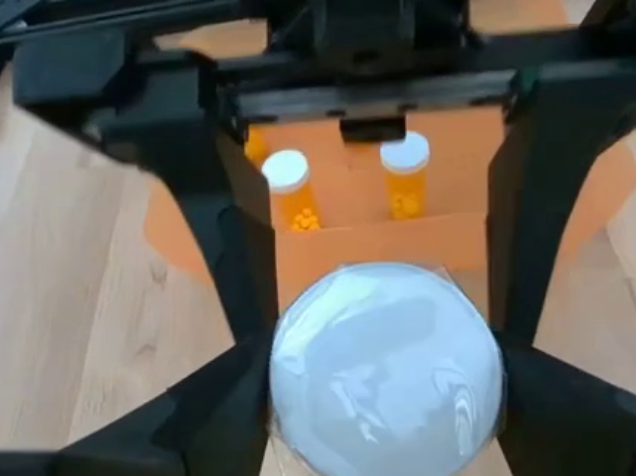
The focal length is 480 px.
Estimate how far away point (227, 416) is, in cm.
7.4
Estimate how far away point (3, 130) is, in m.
0.415
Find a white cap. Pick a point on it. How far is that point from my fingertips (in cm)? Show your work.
Where the fingertips would meet: pixel (381, 354), depth ≈ 11.0 cm
White cap: pixel (403, 154), depth ≈ 25.8 cm
Ahead = object depth - fingertip depth = 25.8 - 11.0 = 14.8 cm
Right of the fingertips ≈ 2.5 cm
Down from the fingertips ≈ -8.2 cm
Distance = sqrt(ahead^2 + right^2 + down^2) = sqrt(14.8^2 + 2.5^2 + (-8.2)^2) = 17.1 cm
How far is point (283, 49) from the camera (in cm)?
12.3
